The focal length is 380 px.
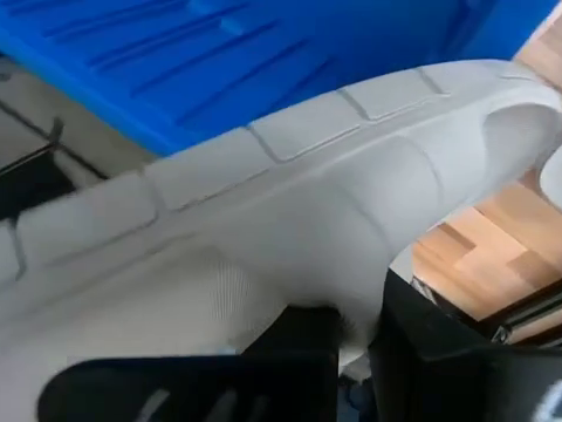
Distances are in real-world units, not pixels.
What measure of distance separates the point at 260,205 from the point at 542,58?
31.2cm

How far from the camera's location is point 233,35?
335 mm

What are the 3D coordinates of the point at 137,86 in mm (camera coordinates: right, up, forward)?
(-95, 83, 261)

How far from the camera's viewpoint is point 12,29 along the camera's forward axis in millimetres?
255

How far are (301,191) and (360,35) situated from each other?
0.30 meters

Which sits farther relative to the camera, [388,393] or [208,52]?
[208,52]

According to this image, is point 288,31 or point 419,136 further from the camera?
point 288,31

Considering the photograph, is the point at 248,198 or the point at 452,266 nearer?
the point at 248,198

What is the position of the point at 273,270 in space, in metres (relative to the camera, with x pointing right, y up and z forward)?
(-0.001, -0.013, 0.082)

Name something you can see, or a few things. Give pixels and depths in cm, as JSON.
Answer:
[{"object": "grey slide", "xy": [322, 201], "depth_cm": 8.2}]

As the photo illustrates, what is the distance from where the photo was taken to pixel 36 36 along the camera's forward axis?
0.26 metres

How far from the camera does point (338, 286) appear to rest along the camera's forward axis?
8.3cm

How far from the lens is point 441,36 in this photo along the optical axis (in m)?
0.30

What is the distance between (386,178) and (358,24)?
0.29 metres

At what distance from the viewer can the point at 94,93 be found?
0.25 meters

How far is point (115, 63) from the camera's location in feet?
0.88

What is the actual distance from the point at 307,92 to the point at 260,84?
40 mm

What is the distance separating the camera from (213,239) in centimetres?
8.2
